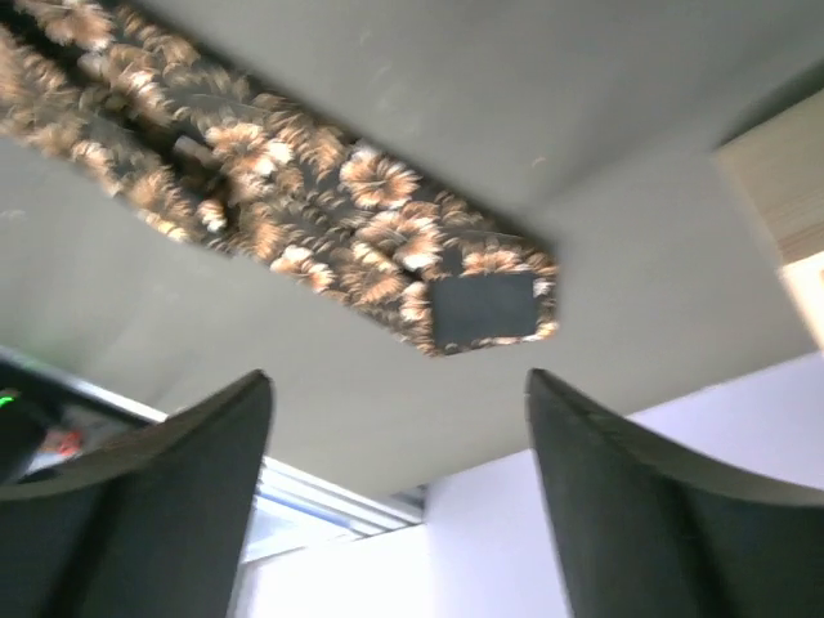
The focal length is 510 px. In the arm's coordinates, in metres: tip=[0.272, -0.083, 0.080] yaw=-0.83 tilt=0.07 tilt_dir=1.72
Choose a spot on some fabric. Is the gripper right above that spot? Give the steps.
Fabric: at (233, 170)
Where the gripper would land: (410, 243)
Error right in the image ≈ -0.061 m
Error up in the image ≈ 0.028 m
Image right, in the arm's axes = (cos(yaw), sin(yaw)) = (cos(-0.83), sin(-0.83)) = (0.675, -0.738)
Image up, in the arm's axes = (-sin(yaw), cos(yaw)) = (0.738, 0.675)
Move = error right * image right + error up * image up = -0.061 * (0.675, -0.738) + 0.028 * (0.738, 0.675) = (-0.021, 0.064) m
Target = tip + move = (0.272, -0.083) + (-0.021, 0.064) = (0.251, -0.019) m
Length of the move = sqrt((-0.021)^2 + 0.064^2) = 0.067 m
Lined up (within 0.02 m)? 0.067 >= 0.02, so no
